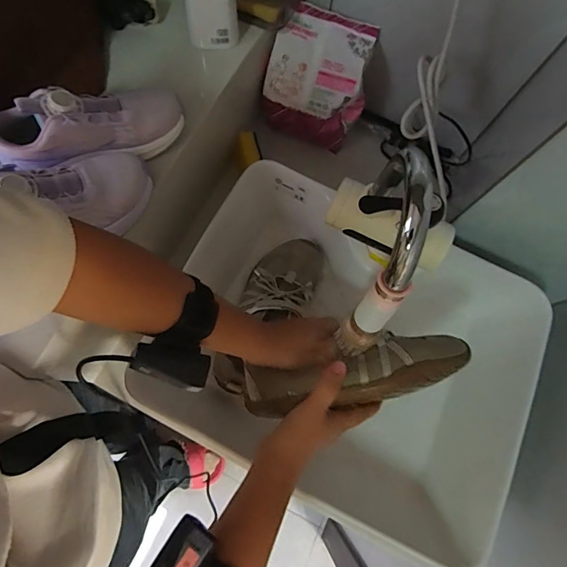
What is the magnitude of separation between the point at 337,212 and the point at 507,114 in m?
0.355

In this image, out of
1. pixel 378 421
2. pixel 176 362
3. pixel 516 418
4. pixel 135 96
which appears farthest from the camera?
pixel 378 421

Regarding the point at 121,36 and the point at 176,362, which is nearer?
the point at 176,362

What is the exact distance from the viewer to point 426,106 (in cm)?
55.9

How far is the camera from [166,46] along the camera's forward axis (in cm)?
56.7

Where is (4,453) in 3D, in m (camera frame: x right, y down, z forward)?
(-0.230, 0.139, 0.337)

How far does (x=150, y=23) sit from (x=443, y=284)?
0.594 m

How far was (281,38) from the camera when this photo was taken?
628 mm

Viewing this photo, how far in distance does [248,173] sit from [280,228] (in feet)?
0.388

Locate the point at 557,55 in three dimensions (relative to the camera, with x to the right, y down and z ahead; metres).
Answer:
(0.361, -0.301, 0.524)

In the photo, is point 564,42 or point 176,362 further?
point 564,42

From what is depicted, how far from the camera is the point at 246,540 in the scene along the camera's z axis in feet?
1.203

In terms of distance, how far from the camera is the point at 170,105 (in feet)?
1.579

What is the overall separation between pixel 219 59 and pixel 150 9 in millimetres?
115

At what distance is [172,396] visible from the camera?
1.885ft

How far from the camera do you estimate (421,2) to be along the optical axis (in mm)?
542

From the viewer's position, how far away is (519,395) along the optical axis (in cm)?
55.8

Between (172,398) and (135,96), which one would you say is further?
(172,398)

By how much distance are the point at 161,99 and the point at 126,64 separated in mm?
146

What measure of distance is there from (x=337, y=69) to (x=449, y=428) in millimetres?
575

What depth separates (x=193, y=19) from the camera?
1.697 ft

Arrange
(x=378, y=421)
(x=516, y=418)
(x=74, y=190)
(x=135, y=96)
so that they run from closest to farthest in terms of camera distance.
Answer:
(x=74, y=190) → (x=135, y=96) → (x=516, y=418) → (x=378, y=421)

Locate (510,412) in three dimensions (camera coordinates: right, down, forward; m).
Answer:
(0.295, 0.165, 0.556)
